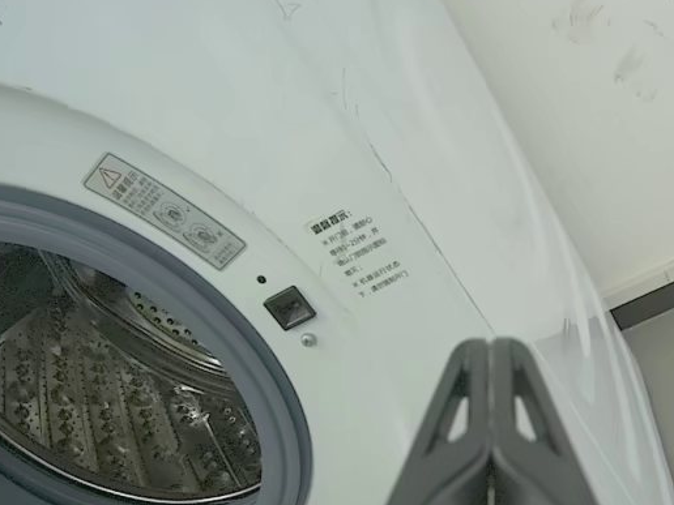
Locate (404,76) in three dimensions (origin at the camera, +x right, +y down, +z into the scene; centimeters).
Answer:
(4.4, -11.4, 43.2)

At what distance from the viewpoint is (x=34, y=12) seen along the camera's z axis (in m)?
0.322

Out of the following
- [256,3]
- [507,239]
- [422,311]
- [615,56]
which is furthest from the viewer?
[615,56]

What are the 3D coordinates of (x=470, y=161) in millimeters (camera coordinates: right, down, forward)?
(102, -71, 498)

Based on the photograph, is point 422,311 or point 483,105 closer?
point 422,311

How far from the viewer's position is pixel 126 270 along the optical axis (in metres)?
0.392

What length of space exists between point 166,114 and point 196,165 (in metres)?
0.025

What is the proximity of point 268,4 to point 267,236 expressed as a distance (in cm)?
11.8

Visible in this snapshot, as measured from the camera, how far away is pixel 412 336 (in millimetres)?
348

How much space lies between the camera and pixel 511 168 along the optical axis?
25.59 inches

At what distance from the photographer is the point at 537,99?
0.886m

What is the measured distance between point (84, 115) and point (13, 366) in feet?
1.679

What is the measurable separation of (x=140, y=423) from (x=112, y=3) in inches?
24.96

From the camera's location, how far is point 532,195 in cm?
70.7

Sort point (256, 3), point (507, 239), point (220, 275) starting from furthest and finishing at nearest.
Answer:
point (507, 239) → point (220, 275) → point (256, 3)

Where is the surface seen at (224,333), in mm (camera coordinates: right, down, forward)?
(-65, 48, 397)

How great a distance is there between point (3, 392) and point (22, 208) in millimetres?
429

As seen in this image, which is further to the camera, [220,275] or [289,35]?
[220,275]

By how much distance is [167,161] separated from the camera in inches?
14.07

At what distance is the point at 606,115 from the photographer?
864 mm

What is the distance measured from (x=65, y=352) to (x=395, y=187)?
645 millimetres

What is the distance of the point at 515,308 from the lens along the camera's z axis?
1.329 ft

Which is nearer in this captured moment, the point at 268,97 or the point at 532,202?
the point at 268,97
